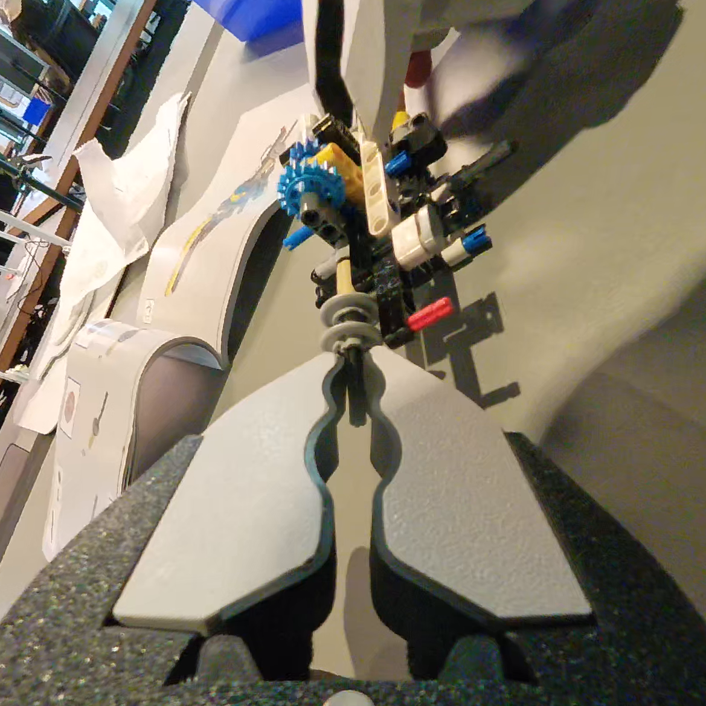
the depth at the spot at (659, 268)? 129 millimetres.
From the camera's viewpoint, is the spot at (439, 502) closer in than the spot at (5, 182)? Yes.
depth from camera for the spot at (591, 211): 150 millimetres.
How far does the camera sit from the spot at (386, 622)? 72 millimetres.
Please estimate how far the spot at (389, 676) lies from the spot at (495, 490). 86 millimetres.
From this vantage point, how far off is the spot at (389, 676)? 130 millimetres.
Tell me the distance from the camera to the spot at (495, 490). 81 millimetres.
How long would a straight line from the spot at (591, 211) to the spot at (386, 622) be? 132 millimetres.
